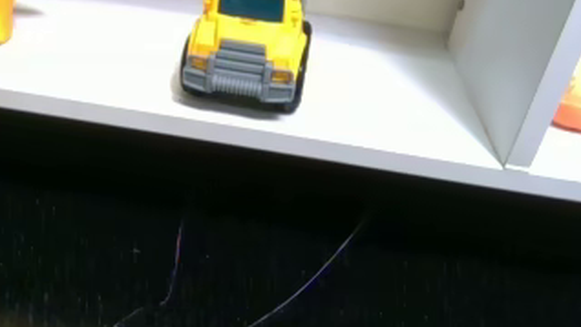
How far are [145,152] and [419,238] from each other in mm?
201

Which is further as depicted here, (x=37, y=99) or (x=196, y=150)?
(x=196, y=150)

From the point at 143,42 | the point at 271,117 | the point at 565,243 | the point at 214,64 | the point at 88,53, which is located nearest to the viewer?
the point at 214,64

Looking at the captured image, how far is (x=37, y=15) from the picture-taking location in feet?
1.25

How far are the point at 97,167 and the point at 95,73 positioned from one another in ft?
0.34

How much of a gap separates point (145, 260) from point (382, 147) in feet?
0.48

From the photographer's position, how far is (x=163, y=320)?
0.30 meters

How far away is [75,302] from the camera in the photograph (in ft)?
0.97

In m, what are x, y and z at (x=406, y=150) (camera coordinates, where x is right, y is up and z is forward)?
(0.056, 0.006, 0.304)

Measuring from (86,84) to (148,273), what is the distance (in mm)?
109

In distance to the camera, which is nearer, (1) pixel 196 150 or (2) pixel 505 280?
(2) pixel 505 280

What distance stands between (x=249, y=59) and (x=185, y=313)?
0.442ft

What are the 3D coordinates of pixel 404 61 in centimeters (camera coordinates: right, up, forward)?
(7.3, 6.7, 40.6)

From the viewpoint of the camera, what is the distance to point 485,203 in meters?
0.44

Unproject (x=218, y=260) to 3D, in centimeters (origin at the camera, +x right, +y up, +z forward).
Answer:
(-4.3, -5.7, 34.5)

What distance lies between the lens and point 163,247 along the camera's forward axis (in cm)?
34.7

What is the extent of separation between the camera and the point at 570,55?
0.918ft

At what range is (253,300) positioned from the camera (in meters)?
0.32

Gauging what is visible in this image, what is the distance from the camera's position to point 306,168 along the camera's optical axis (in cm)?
44.5

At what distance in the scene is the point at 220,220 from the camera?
14.85 inches

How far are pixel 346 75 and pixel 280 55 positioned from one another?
0.316 feet

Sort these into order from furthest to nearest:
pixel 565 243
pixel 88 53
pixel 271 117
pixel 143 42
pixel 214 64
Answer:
pixel 565 243
pixel 143 42
pixel 88 53
pixel 271 117
pixel 214 64

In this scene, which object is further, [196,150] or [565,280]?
[196,150]
